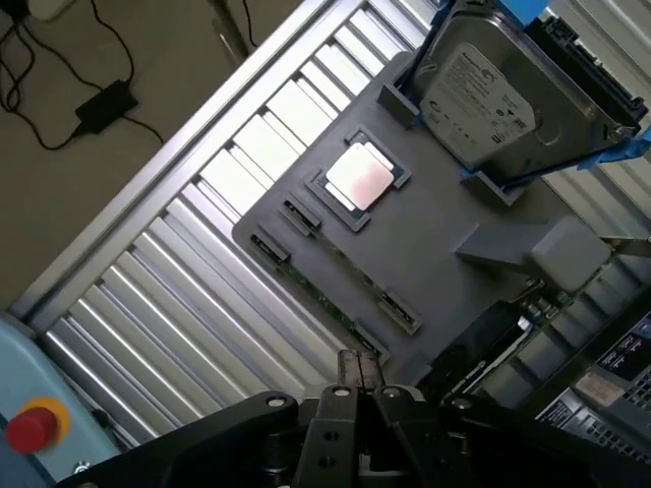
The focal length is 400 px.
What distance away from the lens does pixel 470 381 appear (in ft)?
0.835

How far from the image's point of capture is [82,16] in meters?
1.151

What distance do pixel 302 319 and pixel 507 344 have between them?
0.157m

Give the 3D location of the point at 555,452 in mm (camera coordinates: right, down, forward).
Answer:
(48, 43, 82)

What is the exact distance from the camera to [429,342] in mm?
326

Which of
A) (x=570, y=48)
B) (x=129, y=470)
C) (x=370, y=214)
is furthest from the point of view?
(x=370, y=214)

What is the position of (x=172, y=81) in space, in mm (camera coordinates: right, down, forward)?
(-441, -483, 1150)

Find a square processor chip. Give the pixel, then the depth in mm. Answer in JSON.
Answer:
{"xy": [358, 175], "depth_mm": 309}

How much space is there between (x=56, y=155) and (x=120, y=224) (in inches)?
42.15

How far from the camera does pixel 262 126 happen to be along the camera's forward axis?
1.082 feet

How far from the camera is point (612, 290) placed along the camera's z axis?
0.331 metres

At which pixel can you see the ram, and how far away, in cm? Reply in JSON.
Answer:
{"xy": [328, 299], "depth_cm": 32.5}

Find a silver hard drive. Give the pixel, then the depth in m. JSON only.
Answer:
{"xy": [488, 85], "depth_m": 0.213}

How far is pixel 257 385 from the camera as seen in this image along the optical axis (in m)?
0.336

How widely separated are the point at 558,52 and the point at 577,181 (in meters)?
0.191

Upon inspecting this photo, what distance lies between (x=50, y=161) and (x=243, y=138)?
3.723 feet

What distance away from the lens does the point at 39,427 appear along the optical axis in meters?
0.278

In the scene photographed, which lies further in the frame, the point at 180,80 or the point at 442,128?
the point at 180,80

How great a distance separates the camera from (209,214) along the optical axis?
0.333 metres

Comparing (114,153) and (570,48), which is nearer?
(570,48)
